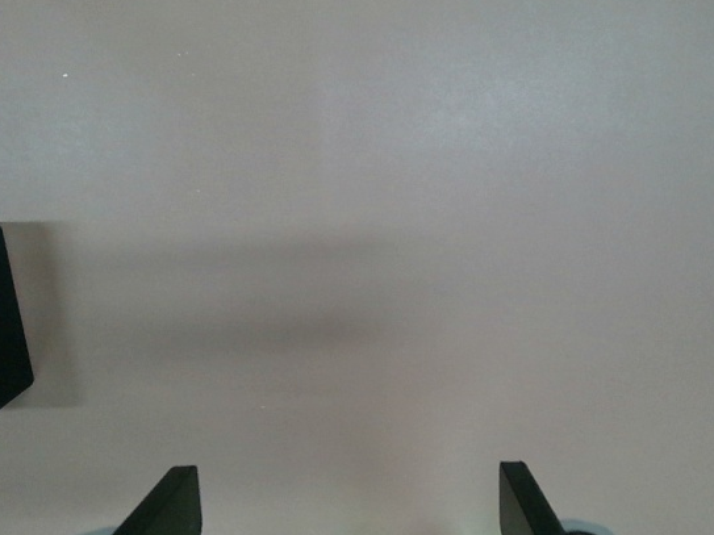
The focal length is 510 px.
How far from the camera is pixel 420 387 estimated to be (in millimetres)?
658

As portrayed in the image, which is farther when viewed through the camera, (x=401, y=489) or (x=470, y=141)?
(x=401, y=489)

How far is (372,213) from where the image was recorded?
0.619 meters

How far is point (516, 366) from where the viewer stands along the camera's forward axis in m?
0.637

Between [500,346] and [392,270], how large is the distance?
16.8 centimetres

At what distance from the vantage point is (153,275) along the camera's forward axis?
66.7cm

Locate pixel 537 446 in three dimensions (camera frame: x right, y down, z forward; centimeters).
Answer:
(24.1, 23.9, 65.7)

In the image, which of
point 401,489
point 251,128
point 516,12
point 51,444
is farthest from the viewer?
point 51,444

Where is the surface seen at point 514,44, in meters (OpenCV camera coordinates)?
(0.175, -0.248, 0.562)

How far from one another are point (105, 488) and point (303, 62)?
25.69 inches

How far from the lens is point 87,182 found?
0.651 metres

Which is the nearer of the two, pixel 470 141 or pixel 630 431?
pixel 470 141

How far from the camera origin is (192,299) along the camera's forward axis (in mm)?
668

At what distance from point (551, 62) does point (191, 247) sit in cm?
48.0

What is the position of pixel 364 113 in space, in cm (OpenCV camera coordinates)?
(1.0, -17.8, 59.6)

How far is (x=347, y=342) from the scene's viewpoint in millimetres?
657

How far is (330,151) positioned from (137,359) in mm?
381

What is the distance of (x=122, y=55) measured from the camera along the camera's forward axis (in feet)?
2.014

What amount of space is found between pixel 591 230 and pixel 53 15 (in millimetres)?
675

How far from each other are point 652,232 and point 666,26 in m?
0.224

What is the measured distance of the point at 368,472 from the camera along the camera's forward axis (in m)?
0.692

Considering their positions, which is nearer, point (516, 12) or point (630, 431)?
point (516, 12)

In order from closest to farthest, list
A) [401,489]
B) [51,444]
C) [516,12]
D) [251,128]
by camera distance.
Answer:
1. [516,12]
2. [251,128]
3. [401,489]
4. [51,444]
